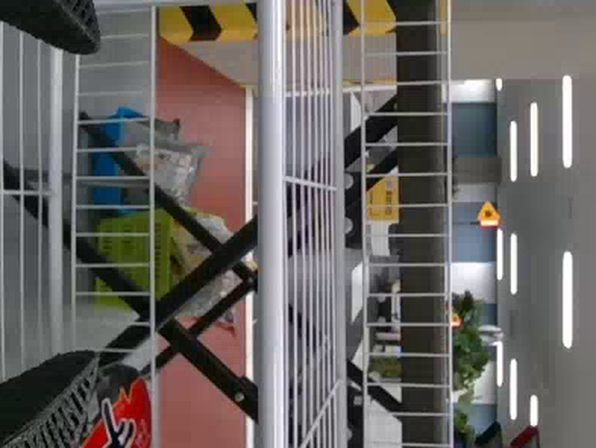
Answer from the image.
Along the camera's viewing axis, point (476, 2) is 144.1 centimetres out.
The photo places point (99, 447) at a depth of 45.7 centimetres.
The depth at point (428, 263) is 52.6 centimetres.
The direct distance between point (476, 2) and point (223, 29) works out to 66.7 centimetres.
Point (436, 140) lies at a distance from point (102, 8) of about 33.4 centimetres.
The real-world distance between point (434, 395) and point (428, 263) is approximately 11.7 centimetres.
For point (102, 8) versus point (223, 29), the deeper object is point (223, 29).
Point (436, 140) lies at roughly 51.9 centimetres from the camera.
